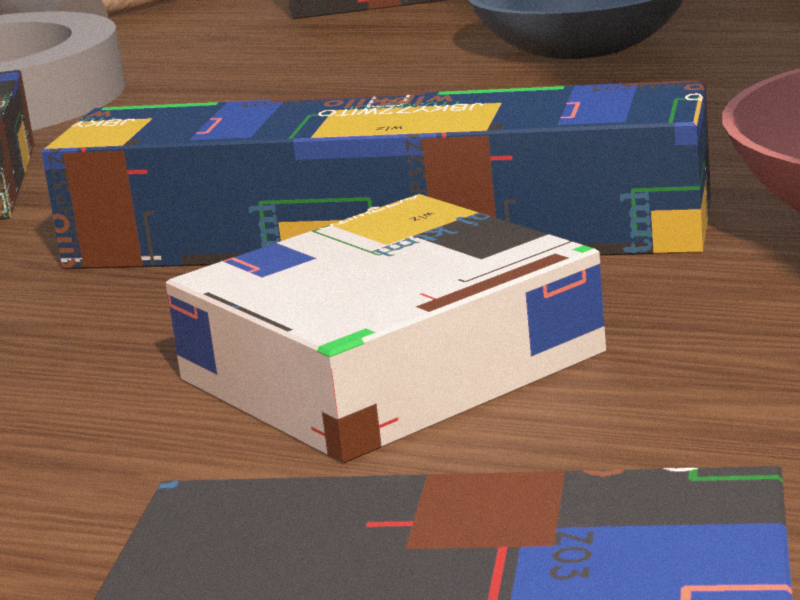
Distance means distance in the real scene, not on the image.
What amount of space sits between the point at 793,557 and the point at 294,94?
0.40m

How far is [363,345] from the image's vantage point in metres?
0.41

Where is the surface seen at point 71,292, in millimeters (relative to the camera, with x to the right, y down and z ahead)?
(-95, -2, 539)

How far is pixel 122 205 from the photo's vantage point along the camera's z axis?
0.55 metres

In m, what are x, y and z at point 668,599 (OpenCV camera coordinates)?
(0.041, 0.046, 0.286)

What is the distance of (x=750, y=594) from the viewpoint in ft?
0.93

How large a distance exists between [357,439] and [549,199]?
0.418ft

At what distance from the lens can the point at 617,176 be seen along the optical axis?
511 mm

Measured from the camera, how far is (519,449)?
1.360 feet

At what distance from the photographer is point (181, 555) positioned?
1.033 feet

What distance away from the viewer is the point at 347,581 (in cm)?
30.1

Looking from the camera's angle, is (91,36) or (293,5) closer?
(91,36)

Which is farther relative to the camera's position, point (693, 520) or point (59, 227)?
point (59, 227)

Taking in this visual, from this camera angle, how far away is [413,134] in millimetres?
519

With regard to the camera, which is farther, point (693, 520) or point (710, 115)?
point (710, 115)

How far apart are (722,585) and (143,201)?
0.963 ft

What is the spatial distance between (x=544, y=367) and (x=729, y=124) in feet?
0.35
